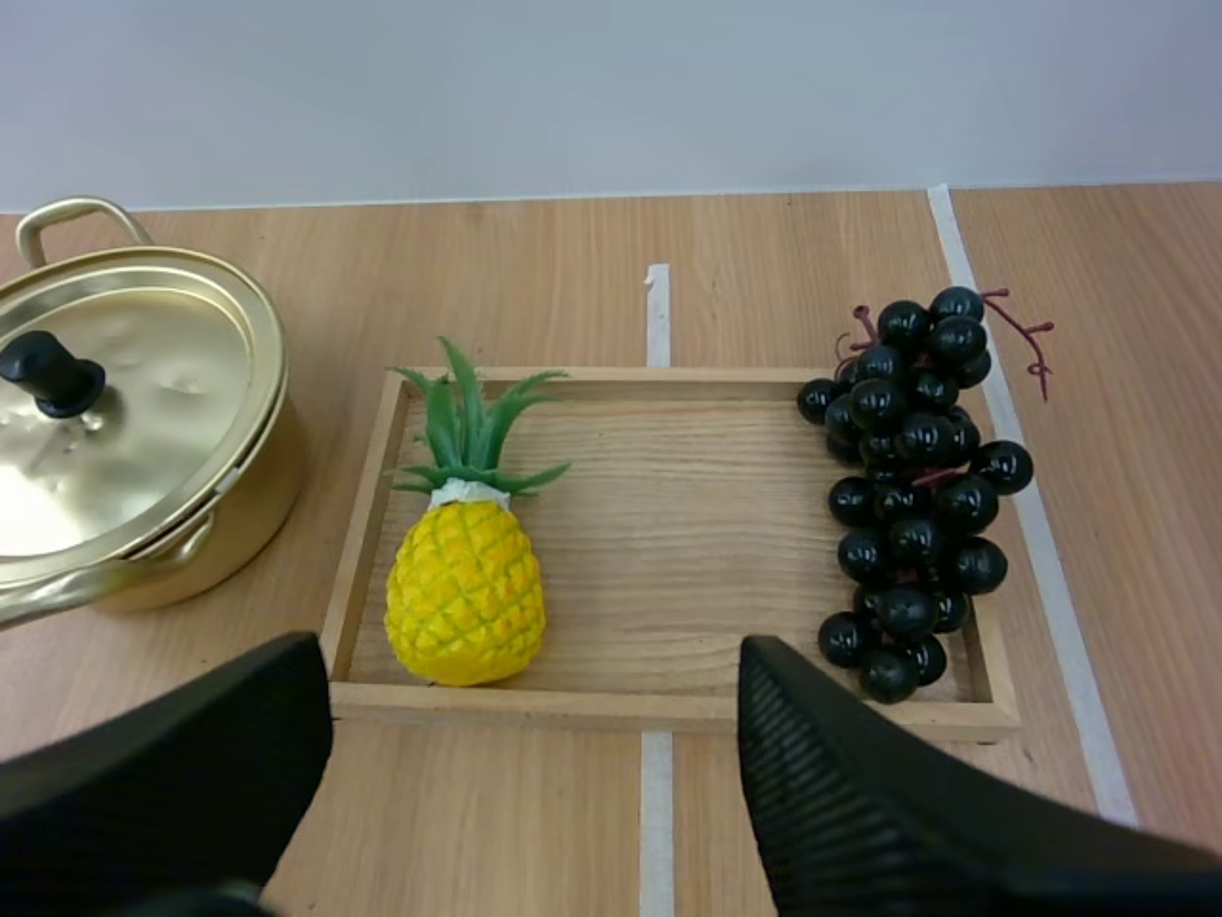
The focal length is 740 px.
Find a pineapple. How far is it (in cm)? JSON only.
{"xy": [464, 591], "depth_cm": 25.1}
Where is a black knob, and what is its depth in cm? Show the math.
Pixel: (65, 383)
Opposite edges: (34, 397), (66, 350)
Size in pixels = sqrt((66 - 34)^2 + (397 - 350)^2) = 57 px
Actual size ≈ 2.3 cm
Distance from the camera = focal length * actual size / size in pixels = 740 * 2.3 / 57 = 29.9 cm
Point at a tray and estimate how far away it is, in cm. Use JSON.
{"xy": [684, 535], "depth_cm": 31.9}
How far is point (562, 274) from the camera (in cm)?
41.5
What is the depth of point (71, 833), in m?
0.064
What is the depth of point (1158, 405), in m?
0.346
